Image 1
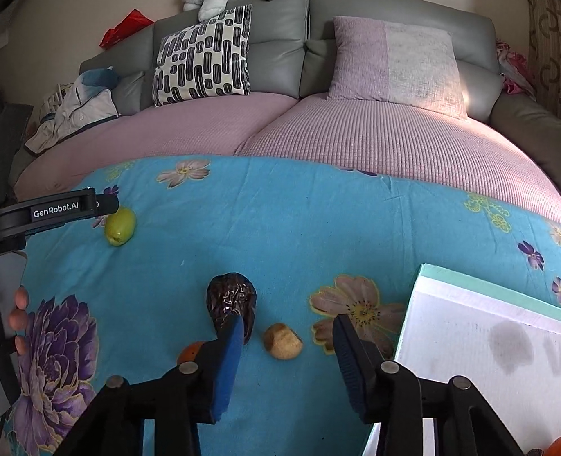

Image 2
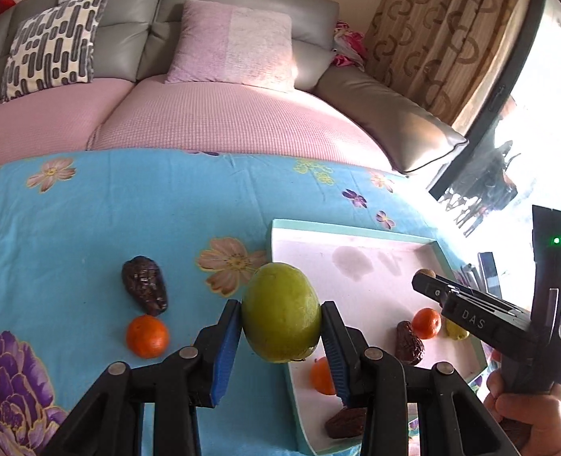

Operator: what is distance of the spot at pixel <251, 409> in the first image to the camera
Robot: 12.8 cm.
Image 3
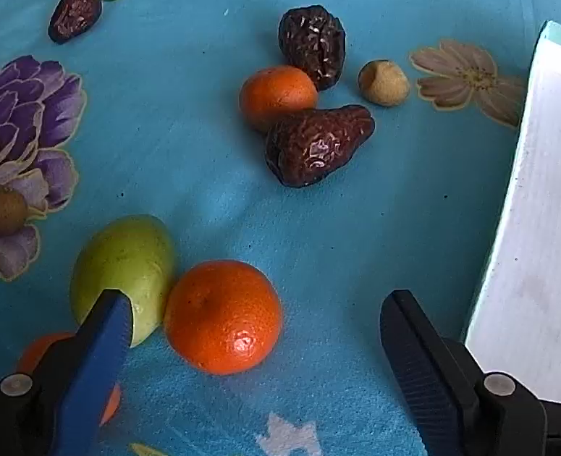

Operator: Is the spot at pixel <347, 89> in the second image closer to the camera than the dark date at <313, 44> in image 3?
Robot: No.
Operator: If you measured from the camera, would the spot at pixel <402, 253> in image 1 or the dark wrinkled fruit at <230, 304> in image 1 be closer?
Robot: The dark wrinkled fruit at <230, 304> in image 1.
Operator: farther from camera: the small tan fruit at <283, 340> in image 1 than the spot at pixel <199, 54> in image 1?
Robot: No.
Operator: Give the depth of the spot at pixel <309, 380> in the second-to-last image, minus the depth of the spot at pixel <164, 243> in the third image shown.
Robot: 3.0 cm.
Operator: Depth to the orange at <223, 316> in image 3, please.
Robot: 13.4 cm.
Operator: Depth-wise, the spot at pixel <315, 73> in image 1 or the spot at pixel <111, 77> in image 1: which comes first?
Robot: The spot at pixel <315, 73> in image 1.
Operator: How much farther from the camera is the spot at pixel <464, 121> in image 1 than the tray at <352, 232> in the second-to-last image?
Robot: 19.0 cm.
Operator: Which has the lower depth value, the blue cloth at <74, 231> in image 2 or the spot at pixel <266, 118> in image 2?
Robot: The blue cloth at <74, 231> in image 2.
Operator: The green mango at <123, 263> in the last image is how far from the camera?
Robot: 14.2 cm.
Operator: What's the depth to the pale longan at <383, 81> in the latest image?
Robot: 20.7 cm.
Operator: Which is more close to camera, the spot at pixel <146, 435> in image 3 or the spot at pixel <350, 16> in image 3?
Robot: The spot at pixel <146, 435> in image 3.
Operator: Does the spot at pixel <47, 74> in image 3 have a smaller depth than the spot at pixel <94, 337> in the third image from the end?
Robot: No.
